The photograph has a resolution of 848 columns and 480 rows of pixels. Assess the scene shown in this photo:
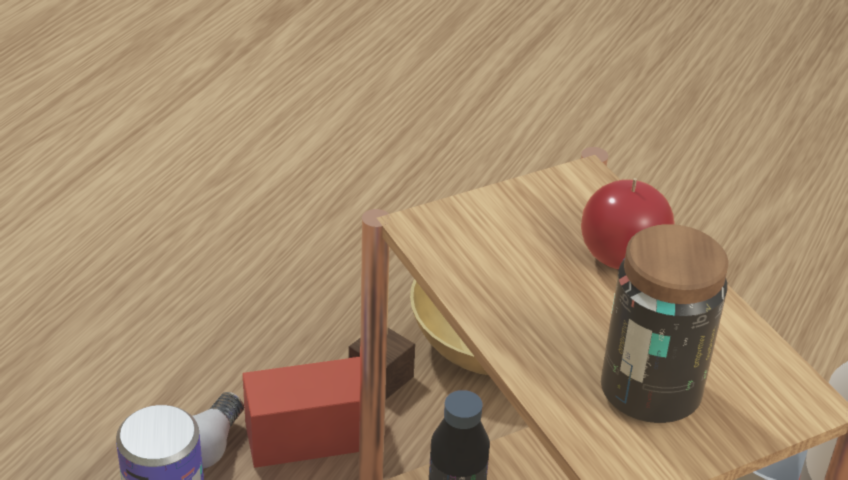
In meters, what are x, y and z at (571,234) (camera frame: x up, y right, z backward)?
(0.004, 0.109, -1.041)

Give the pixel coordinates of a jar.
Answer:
(664, 323)

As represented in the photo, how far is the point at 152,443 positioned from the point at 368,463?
0.191 meters

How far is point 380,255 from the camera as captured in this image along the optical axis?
1058mm

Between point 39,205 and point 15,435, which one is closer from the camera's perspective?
point 15,435

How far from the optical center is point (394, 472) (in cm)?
126.3

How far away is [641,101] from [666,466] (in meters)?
0.943

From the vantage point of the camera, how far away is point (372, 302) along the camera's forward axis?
1.087 m

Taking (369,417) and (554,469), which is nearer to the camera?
(369,417)

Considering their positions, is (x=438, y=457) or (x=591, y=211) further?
(x=438, y=457)

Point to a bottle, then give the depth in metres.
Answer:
(460, 440), 1.117 metres

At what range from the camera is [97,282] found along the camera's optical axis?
1447 millimetres

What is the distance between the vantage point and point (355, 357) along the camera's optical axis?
1281 mm

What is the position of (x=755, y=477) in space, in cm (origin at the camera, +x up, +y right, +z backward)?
(-19.7, 27.5, -117.1)

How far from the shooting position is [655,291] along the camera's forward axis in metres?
0.827

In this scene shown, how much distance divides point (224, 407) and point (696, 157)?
0.681 metres

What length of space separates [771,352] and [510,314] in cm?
17.8

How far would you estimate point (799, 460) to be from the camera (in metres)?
1.240

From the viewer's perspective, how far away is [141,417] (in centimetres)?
113.8
